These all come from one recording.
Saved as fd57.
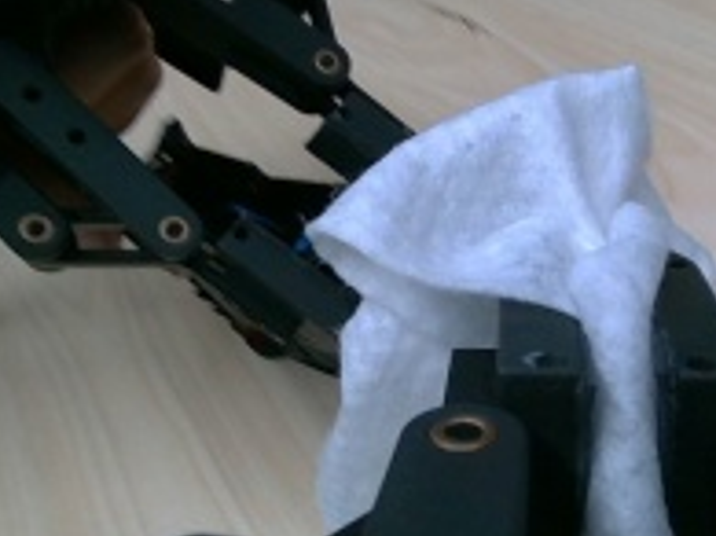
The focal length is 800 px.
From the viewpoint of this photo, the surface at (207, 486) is 228 mm away.
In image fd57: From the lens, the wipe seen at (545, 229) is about 93 mm away.
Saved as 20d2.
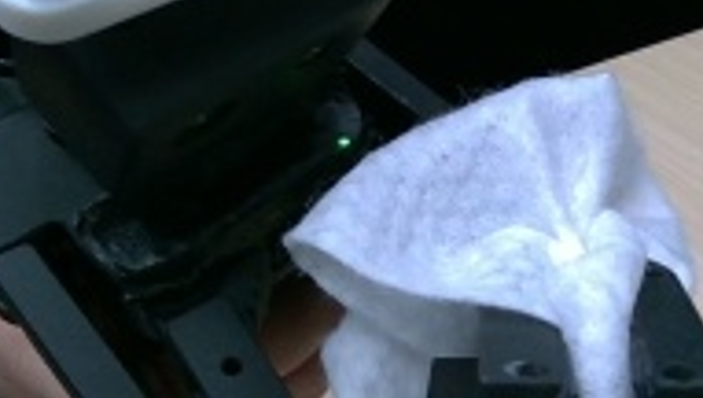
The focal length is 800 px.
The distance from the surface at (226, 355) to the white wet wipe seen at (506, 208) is 51 mm.
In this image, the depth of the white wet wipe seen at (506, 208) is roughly 94 mm.
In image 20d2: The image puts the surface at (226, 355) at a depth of 122 mm.
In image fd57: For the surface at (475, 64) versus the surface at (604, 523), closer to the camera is the surface at (604, 523).
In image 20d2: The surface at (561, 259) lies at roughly 91 mm from the camera.
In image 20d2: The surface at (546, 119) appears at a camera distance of 96 mm.
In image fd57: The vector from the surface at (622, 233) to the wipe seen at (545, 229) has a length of 9 mm.
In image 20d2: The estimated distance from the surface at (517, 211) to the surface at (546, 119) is 12 mm.
